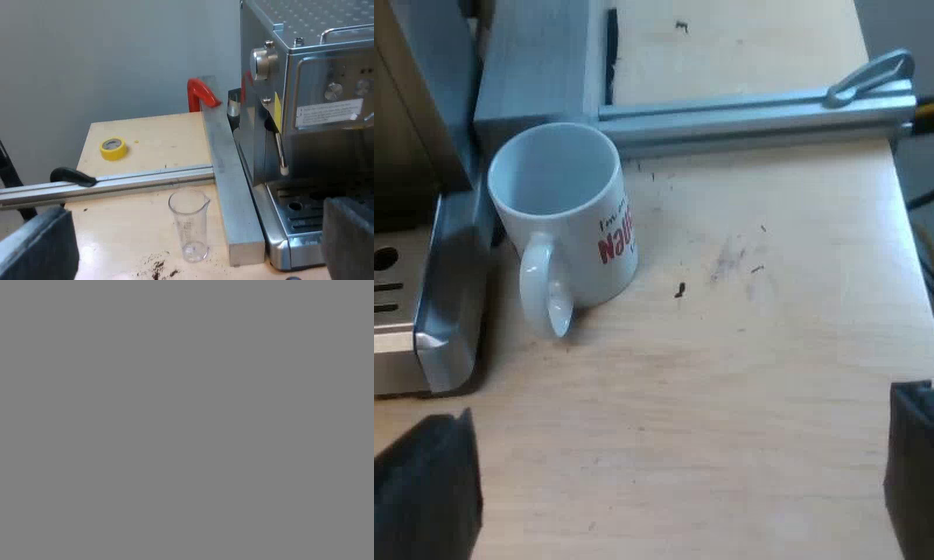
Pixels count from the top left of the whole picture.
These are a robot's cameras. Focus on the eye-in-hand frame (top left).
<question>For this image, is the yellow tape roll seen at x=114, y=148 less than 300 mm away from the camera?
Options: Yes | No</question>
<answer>No</answer>
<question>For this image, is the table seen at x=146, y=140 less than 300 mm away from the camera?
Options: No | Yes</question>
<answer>No</answer>
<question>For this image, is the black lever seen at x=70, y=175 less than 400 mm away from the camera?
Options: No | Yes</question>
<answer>No</answer>
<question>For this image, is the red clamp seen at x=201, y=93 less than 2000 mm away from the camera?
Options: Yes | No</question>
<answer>Yes</answer>
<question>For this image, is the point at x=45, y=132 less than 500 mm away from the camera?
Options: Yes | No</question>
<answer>No</answer>
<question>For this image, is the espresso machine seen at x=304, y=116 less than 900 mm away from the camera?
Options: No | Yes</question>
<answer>Yes</answer>
